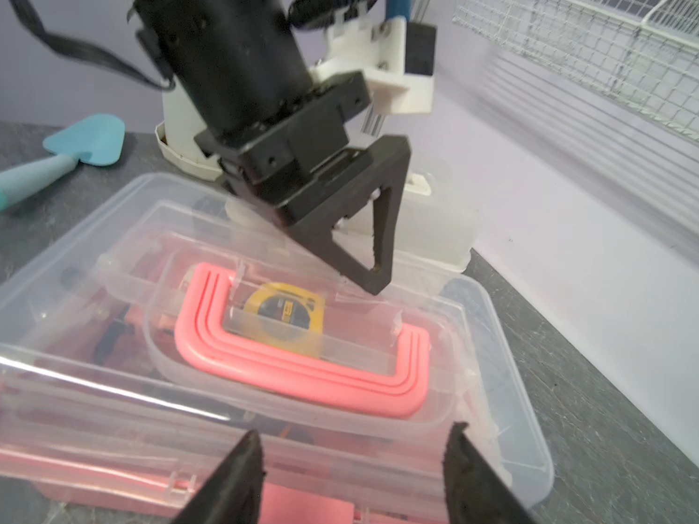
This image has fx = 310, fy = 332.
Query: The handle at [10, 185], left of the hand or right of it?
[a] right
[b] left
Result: [b]
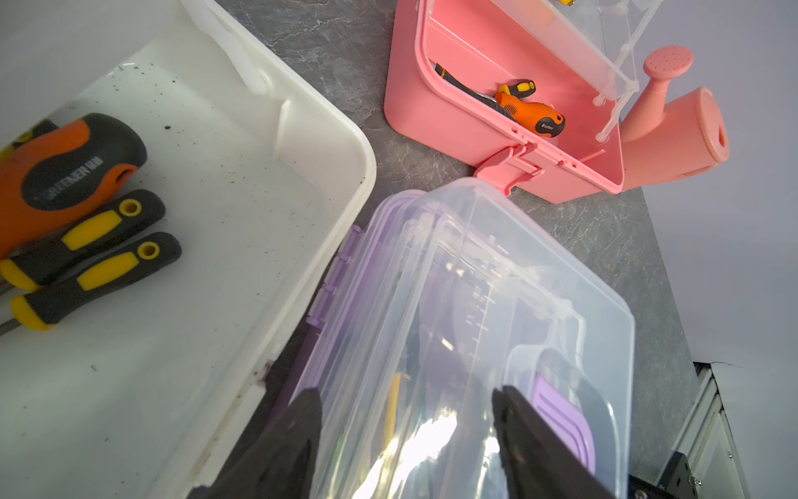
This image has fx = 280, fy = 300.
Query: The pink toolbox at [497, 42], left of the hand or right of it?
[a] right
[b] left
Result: [a]
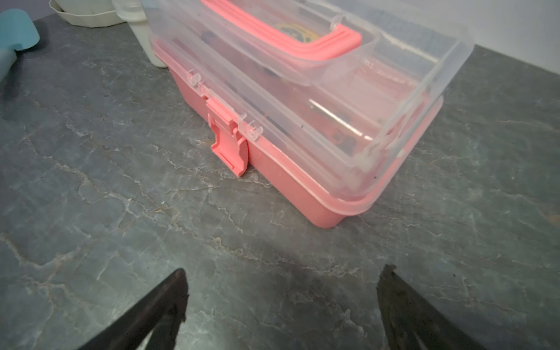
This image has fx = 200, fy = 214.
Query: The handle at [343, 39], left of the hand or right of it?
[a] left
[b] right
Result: [b]
